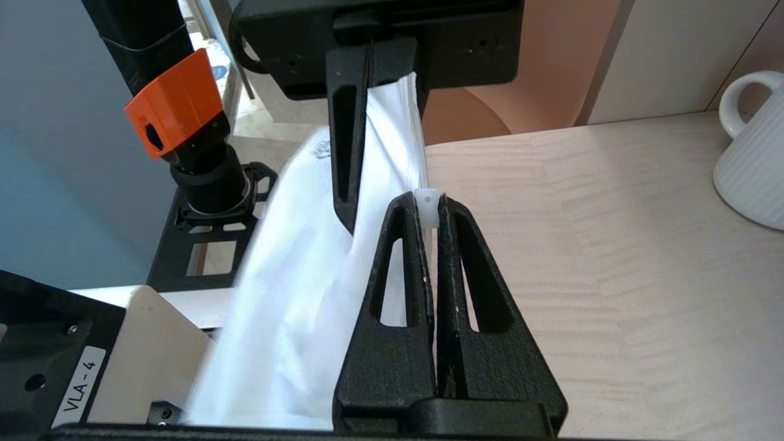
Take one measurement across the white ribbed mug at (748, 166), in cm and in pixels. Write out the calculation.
Physical size: about 12.2 cm
Endpoints: (748, 74), (748, 218)
Apparent size = 218 - 74 = 144 px
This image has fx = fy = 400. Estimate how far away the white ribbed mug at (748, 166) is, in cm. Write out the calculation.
Depth = focal length * physical size / apparent size = 400 * 12.2 / 144 = 33.9 cm
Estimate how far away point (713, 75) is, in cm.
38.0
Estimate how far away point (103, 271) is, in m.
1.008
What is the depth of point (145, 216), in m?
0.987
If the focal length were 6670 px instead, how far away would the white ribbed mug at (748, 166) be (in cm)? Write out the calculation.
Depth = focal length * physical size / apparent size = 6670 * 12.2 / 144 = 565.1 cm
